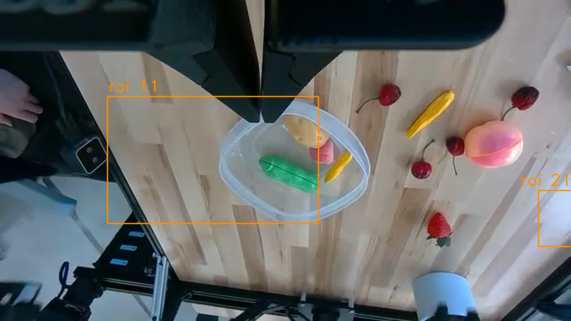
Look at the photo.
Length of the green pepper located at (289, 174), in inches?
4 inches
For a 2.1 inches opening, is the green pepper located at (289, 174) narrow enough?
Yep
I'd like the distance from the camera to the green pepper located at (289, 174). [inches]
15 inches
